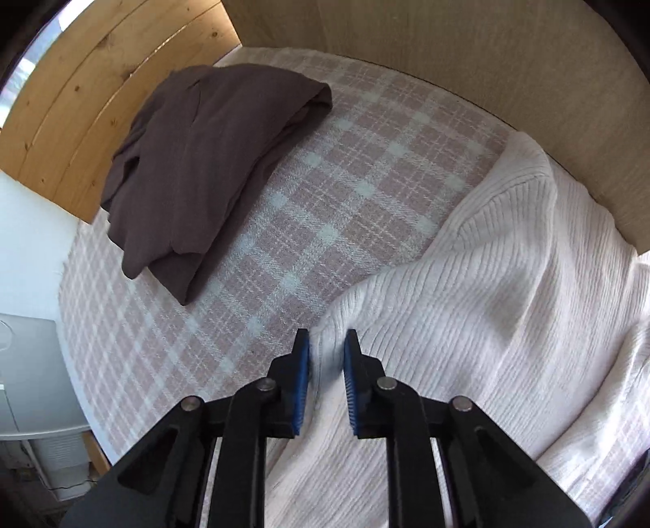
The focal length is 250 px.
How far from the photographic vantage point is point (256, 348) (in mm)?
176

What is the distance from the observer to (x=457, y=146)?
16.3 centimetres

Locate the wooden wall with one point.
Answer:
(406,48)

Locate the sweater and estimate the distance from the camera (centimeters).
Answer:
(487, 305), 12.2 centimeters

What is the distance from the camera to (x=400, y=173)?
171mm

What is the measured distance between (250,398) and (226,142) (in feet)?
0.571

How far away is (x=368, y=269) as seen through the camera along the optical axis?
0.542 feet

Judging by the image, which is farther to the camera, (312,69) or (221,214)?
(312,69)

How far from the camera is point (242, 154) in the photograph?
0.535 ft

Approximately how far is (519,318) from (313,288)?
137 mm

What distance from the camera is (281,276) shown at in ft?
0.590

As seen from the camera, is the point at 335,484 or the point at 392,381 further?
the point at 335,484

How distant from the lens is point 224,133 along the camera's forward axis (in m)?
0.161

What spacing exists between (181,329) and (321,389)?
0.149 metres

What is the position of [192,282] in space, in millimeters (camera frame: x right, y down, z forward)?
(-119, 9, 199)

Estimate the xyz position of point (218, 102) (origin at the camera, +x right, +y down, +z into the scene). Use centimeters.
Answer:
(-9.4, -14.9, 16.5)

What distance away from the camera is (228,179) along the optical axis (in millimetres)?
165

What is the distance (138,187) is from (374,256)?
0.237 m

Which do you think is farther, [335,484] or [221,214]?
[221,214]
